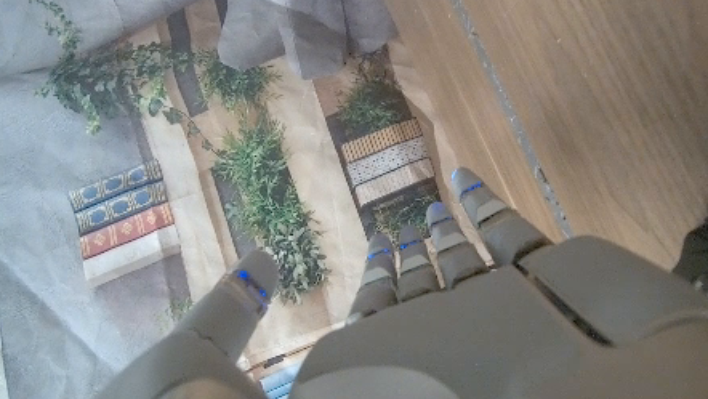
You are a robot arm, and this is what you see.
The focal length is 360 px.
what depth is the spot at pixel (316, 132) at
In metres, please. 0.538 m
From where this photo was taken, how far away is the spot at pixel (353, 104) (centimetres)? 53.5 cm
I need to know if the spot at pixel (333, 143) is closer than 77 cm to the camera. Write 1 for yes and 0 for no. 1
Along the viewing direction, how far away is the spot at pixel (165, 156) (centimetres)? 57.9 cm
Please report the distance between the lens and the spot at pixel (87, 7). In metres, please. 0.667 m
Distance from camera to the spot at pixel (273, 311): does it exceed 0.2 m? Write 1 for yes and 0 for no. 1
